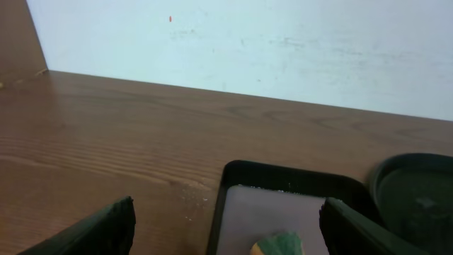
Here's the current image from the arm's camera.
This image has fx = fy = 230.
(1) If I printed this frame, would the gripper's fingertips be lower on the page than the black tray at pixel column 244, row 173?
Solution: Yes.
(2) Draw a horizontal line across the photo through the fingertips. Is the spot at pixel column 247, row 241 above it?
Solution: No.
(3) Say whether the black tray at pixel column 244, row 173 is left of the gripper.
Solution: No
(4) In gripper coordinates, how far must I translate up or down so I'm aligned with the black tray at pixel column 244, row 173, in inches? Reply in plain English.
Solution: For the arm to point straight at the black tray at pixel column 244, row 173, its up/down shift in the end effector's frame is 4.8 in down.
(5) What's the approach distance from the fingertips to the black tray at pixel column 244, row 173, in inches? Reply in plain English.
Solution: The fingertips would come level with the black tray at pixel column 244, row 173 after a forward move of 7.2 in.
